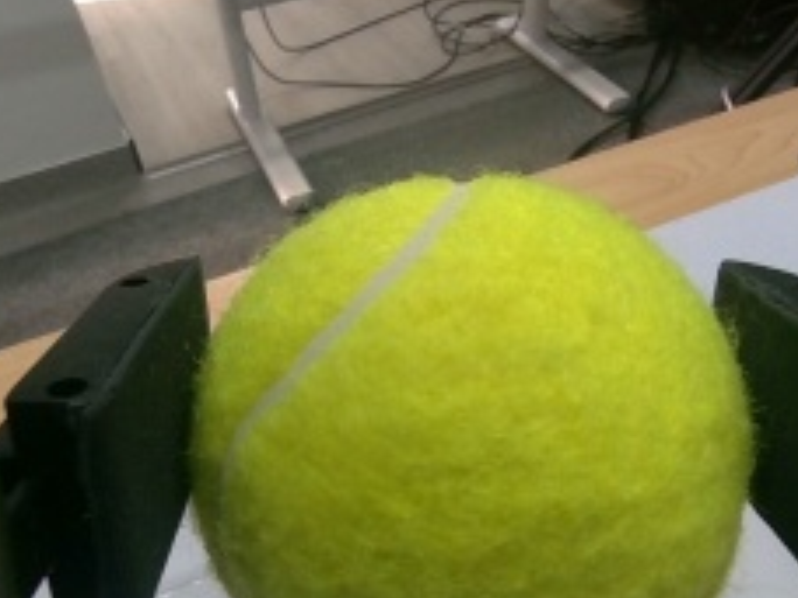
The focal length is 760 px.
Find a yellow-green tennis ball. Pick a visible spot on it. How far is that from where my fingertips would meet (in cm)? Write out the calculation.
Where the fingertips would meet: pixel (442, 344), depth ≈ 10.8 cm
Yellow-green tennis ball: pixel (474, 428), depth ≈ 7.7 cm
Ahead = object depth − fingertip depth = 7.7 − 10.8 = -3.1 cm
Right of the fingertips ≈ 0.2 cm
Down from the fingertips ≈ 1.0 cm
Straight-line distance = √(ahead² + right² + down²) = √((-3.1)² + 0.2² + 1.0²) = 3.3 cm
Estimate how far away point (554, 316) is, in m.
0.08
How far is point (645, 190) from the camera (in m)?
0.47
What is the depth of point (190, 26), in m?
2.23
